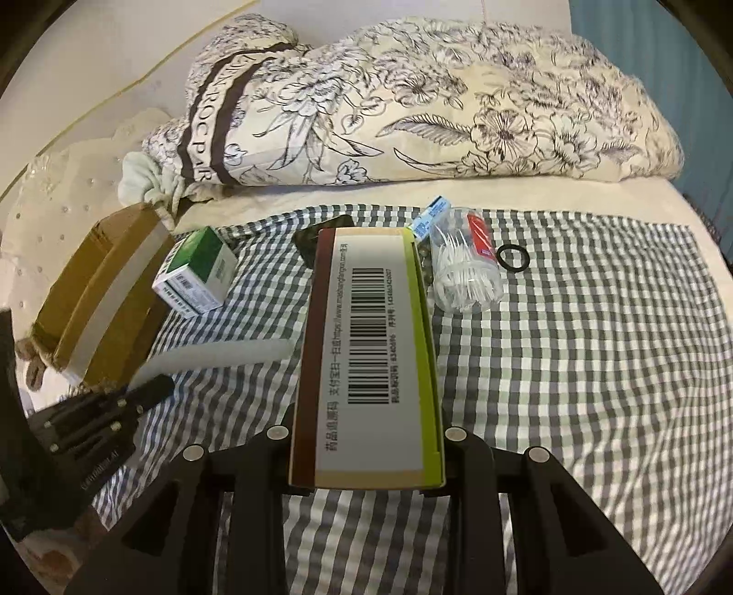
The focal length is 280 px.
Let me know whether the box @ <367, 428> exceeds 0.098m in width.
No

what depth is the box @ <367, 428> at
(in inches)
3.0

